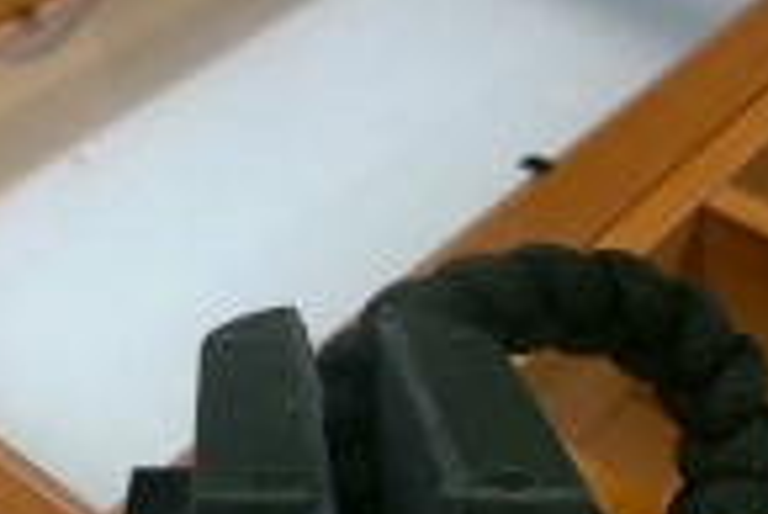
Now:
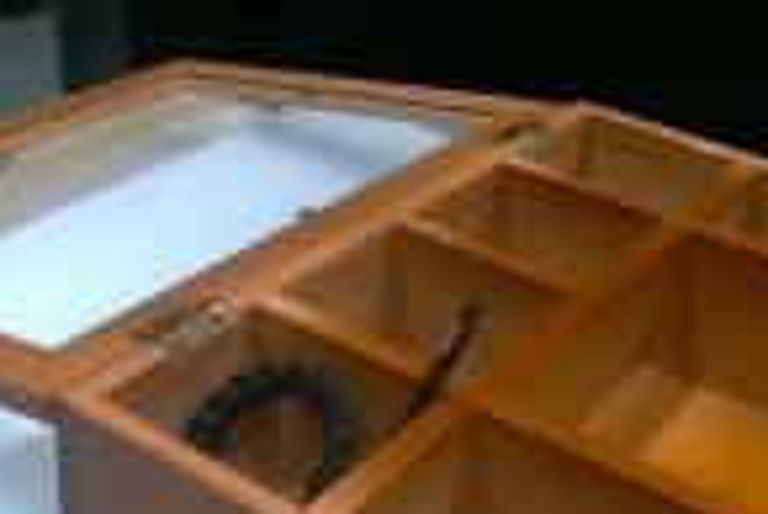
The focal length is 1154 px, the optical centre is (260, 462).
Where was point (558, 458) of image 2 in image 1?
out of view
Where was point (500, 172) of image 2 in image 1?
out of view
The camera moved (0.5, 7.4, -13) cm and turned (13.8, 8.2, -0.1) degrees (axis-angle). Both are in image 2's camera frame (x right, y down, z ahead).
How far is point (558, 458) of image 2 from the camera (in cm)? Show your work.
Same point in image 1: out of view, so can't triangulate
Depth by eye ≈ 25.4 cm
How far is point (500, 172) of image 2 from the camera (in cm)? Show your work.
Same point in image 1: out of view, so can't triangulate
Depth by eye ≈ 37.3 cm
